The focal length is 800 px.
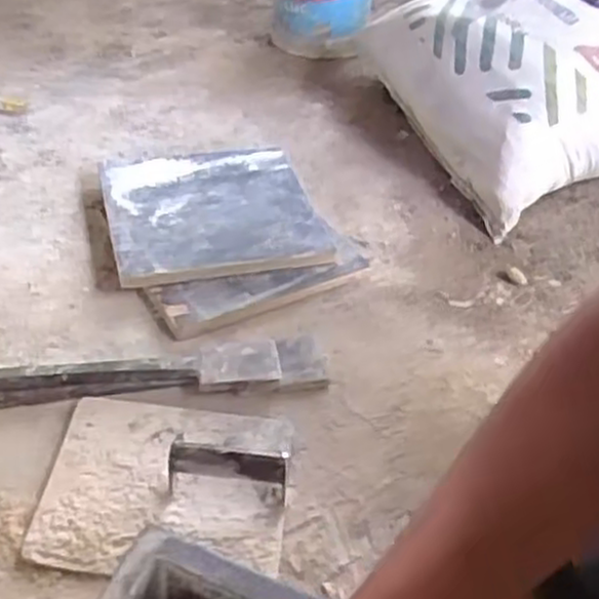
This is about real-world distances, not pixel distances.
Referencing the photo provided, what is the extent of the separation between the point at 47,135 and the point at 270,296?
450 mm

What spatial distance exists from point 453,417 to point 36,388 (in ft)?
1.309

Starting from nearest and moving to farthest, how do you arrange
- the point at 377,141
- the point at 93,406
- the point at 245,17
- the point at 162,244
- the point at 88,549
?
the point at 88,549 < the point at 93,406 < the point at 162,244 < the point at 377,141 < the point at 245,17

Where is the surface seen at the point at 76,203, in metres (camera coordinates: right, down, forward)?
(-0.280, -0.122, 1.006)

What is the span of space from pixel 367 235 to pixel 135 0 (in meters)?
0.801

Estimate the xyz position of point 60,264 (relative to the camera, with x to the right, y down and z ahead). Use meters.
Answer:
(-0.269, -0.042, 0.906)

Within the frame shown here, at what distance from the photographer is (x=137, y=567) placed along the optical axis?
0.527 m

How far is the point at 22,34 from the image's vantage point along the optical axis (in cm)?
134.3

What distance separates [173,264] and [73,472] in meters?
0.257

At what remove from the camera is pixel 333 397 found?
796mm

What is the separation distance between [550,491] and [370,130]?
2.850ft

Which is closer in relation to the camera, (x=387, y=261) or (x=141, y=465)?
(x=141, y=465)

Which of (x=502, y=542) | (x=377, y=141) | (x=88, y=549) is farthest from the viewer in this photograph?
(x=377, y=141)

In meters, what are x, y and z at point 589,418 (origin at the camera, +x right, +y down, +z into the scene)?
(0.140, 0.057, 0.385)

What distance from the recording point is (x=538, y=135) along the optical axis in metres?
0.984

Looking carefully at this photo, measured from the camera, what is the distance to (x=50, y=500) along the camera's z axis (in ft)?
2.292

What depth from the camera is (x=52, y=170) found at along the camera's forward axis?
1051 millimetres

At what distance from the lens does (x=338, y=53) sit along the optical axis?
1347 mm

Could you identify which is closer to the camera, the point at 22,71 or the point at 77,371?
the point at 77,371

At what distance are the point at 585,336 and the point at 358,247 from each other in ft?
1.936

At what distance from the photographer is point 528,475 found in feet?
1.239

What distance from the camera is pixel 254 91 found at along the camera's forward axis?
49.54 inches
